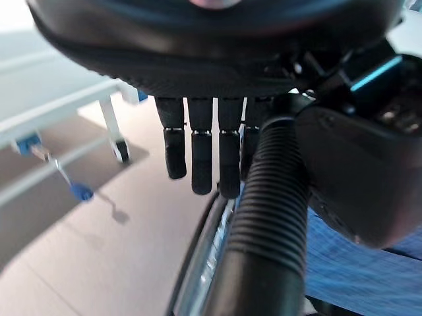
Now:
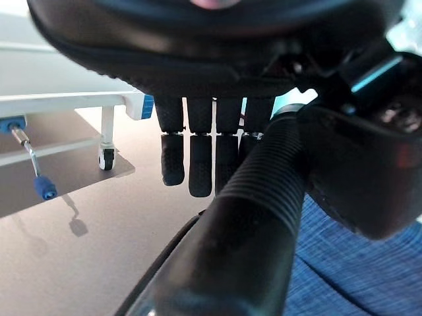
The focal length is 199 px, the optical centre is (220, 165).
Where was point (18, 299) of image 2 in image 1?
[94, 286]
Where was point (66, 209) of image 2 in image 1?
[104, 203]
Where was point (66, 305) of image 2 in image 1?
[135, 279]
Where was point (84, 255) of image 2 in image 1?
[135, 238]
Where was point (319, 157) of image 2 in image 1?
on the gripper
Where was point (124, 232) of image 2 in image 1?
[160, 211]
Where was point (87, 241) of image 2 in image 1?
[133, 226]
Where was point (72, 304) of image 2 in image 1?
[140, 277]
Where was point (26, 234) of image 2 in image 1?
[80, 233]
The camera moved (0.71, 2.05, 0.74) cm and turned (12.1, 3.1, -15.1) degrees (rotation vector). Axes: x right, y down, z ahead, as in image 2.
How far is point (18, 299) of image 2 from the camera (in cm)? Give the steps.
Match in image 1: (94, 286)
Lens distortion: too large to triangulate
Estimated depth ≈ 41.7 cm
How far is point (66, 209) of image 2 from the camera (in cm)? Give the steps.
Match in image 1: (104, 203)
Lens distortion: small
With the camera's turn undone = (104, 203) rotated by (-12.1, -3.1, 15.1) degrees = (71, 214)
Shift in x = 71 - 66 = 5 px, too small to triangulate
Estimated depth ≈ 59.1 cm
